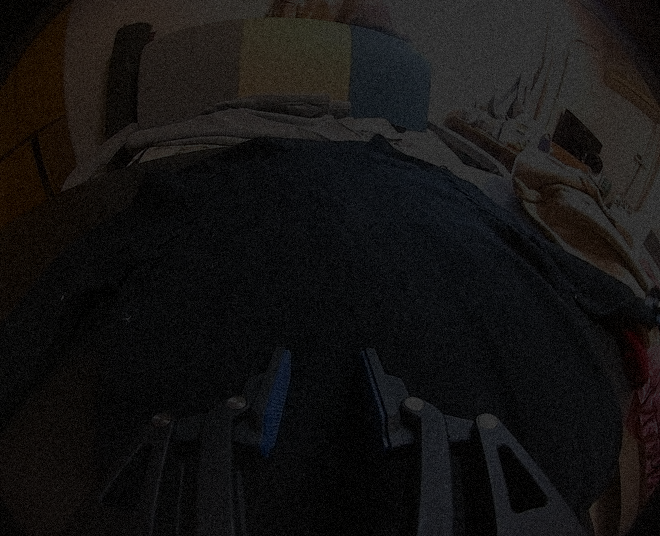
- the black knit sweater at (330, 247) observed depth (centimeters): 17.1
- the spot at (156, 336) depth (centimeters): 11.6
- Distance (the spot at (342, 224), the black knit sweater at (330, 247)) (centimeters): 3.0
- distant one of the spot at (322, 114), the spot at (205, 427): spot at (322, 114)
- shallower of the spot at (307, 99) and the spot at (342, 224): spot at (342, 224)
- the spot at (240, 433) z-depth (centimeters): 6.6
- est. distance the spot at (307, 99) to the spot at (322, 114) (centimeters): 9.5
